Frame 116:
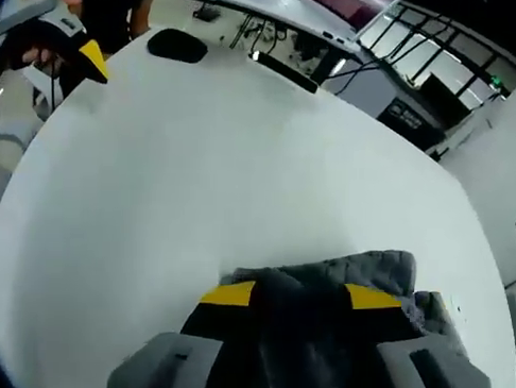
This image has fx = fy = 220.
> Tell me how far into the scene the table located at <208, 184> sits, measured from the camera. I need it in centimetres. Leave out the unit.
19.4
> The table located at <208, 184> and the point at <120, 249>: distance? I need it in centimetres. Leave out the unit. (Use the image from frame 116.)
9.4
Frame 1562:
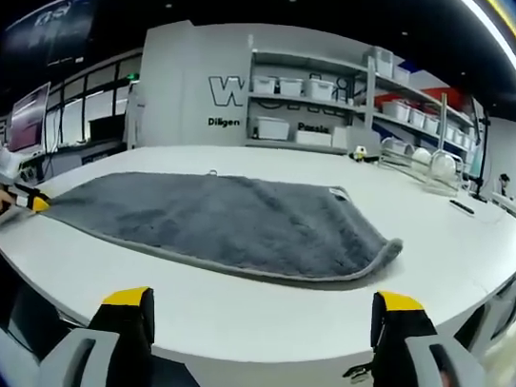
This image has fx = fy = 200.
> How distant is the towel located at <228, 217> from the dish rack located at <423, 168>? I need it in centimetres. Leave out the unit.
79.2
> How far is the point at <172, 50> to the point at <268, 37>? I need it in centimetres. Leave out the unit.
142.5
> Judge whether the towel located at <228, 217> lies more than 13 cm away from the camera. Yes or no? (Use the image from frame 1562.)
yes
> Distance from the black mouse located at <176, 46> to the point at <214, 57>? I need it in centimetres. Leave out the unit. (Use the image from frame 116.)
7.9
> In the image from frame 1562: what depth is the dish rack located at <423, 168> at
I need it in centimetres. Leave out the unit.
61.0
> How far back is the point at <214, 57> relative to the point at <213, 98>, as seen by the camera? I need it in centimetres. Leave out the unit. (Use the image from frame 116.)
6.8
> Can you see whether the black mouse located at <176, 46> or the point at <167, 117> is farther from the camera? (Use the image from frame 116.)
black mouse located at <176, 46>
